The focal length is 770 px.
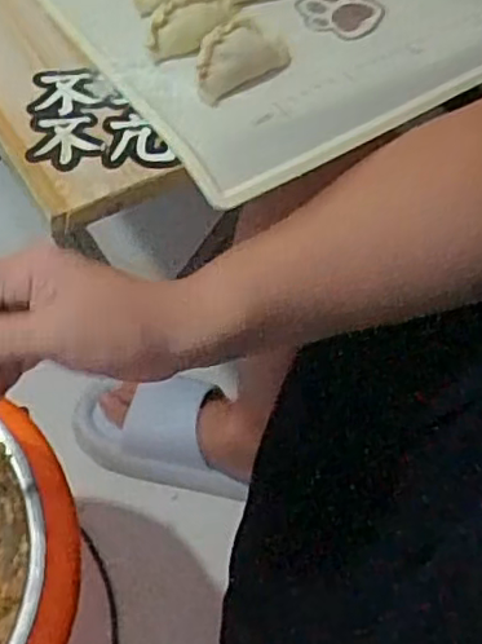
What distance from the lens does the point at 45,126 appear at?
0.372 meters

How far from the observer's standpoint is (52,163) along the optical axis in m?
0.359

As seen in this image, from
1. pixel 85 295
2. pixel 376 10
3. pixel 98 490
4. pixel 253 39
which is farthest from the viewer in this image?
pixel 98 490

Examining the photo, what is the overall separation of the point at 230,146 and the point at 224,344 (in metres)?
0.098

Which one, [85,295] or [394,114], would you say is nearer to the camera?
[85,295]

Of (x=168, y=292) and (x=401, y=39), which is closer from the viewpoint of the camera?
(x=168, y=292)

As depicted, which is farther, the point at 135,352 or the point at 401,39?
the point at 401,39

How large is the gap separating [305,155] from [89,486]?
20.74 inches

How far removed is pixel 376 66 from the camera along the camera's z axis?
0.424 metres

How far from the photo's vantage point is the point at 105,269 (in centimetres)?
35.3

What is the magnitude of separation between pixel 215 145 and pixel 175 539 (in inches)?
21.80

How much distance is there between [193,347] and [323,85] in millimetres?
161

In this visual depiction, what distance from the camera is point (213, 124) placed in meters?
0.378

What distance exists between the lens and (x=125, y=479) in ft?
2.668

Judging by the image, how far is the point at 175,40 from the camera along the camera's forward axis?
1.321ft

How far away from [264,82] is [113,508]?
546 mm

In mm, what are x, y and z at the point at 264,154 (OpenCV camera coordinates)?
(11, -84, 382)

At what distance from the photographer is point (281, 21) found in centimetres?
43.5

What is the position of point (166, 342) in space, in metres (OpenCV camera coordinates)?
(-0.035, 0.009, 0.357)

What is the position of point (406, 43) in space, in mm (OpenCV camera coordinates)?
(93, -158, 436)

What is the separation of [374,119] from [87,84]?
154 millimetres

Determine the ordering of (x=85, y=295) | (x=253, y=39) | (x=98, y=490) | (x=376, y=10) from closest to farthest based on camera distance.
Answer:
(x=85, y=295), (x=253, y=39), (x=376, y=10), (x=98, y=490)

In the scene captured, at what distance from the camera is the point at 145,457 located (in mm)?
807
